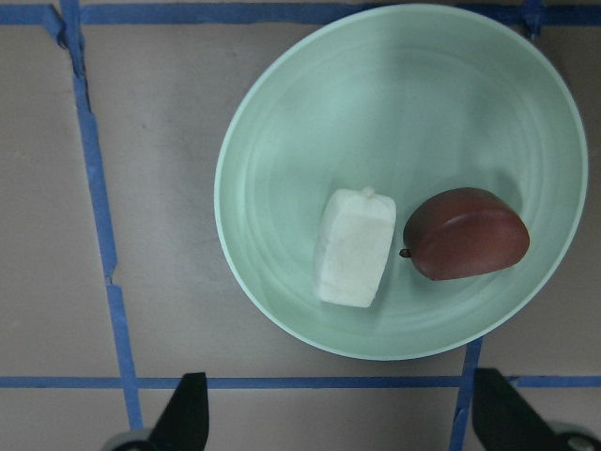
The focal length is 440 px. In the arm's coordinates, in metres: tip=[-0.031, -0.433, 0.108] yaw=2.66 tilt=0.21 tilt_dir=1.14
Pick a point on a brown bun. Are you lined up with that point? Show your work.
Brown bun: pixel (467, 234)
Going straight down, the gripper lands at: (325, 290)
Gap right in the picture: about 0.075 m
Gap up in the picture: about 0.028 m
Picture right, in the arm's axes = (cos(yaw), sin(yaw)) = (cos(2.66), sin(2.66)) = (-0.886, 0.463)
Picture up, in the arm's axes = (-sin(yaw), cos(yaw)) = (-0.463, -0.886)
Move = gap right * picture right + gap up * picture up = 0.075 * (-0.886, 0.463) + 0.028 * (-0.463, -0.886) = (-0.079, 0.010) m
Target = tip + move = (-0.031, -0.433) + (-0.079, 0.010) = (-0.110, -0.423) m
Length of the move = sqrt((-0.079)^2 + 0.010^2) = 0.080 m
Lined up (within 0.02 m)? 0.080 >= 0.02, so no
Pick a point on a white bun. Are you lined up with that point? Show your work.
White bun: pixel (356, 246)
Going straight down, the gripper lands at: (325, 290)
Gap right in the picture: about 0.017 m
Gap up in the picture: about 0.024 m
Picture right, in the arm's axes = (cos(yaw), sin(yaw)) = (cos(2.66), sin(2.66)) = (-0.886, 0.463)
Picture up, in the arm's axes = (-sin(yaw), cos(yaw)) = (-0.463, -0.886)
Move = gap right * picture right + gap up * picture up = 0.017 * (-0.886, 0.463) + 0.024 * (-0.463, -0.886) = (-0.026, -0.013) m
Target = tip + move = (-0.031, -0.433) + (-0.026, -0.013) = (-0.057, -0.446) m
Length of the move = sqrt((-0.026)^2 + (-0.013)^2) = 0.029 m
Lined up (within 0.02 m)? 0.029 >= 0.02, so no
